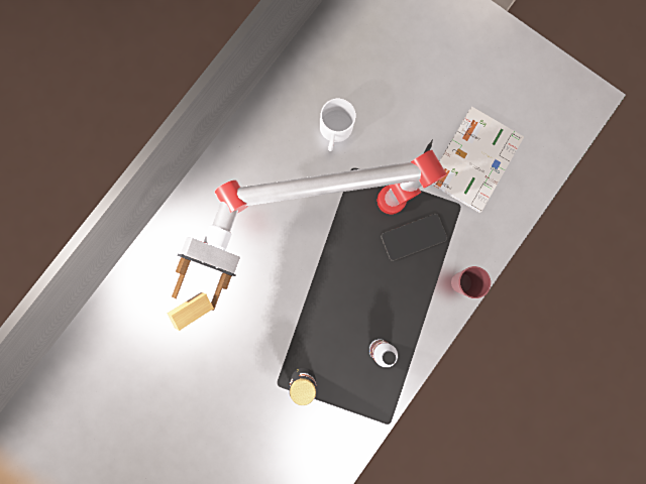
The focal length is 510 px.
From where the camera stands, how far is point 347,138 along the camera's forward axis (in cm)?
130.2

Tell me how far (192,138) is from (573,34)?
75.60 inches

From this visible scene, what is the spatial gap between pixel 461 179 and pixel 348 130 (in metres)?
0.314

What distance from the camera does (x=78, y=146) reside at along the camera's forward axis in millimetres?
2154

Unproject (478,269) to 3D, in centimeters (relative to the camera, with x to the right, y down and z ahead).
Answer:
(36.5, 6.5, 119.2)

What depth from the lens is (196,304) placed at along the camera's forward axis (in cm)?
102.1

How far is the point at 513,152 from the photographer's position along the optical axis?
129.5 centimetres

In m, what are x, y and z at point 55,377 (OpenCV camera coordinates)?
(-0.652, 0.330, 1.226)

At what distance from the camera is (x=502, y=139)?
1.297 metres

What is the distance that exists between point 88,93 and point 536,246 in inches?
80.10

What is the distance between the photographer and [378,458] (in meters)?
2.076

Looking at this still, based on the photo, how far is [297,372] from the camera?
1.190 metres

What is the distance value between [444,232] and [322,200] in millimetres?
318

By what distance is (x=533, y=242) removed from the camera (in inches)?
85.69

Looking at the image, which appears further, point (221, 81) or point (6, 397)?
point (6, 397)

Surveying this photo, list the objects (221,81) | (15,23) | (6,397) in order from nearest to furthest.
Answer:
1. (221,81)
2. (6,397)
3. (15,23)
